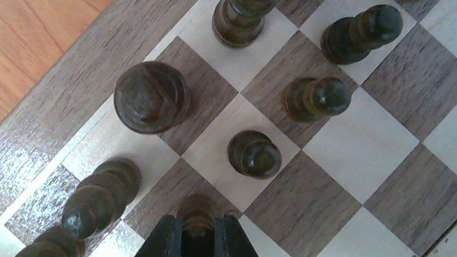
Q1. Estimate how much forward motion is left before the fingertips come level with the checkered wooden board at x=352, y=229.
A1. 1.5 centimeters in the pointing direction.

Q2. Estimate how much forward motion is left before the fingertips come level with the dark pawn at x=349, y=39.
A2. 2.8 centimeters in the pointing direction.

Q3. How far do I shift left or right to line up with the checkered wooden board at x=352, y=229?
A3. It comes to 5.4 centimeters right.

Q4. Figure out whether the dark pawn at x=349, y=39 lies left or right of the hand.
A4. It's right for the dark pawn at x=349, y=39.

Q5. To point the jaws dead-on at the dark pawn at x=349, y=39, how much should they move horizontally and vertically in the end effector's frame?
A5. It's 4.5 centimeters right and 5.2 centimeters up in the gripper's frame.

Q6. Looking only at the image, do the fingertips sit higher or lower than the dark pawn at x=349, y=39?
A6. The fingertips are lower in the image.

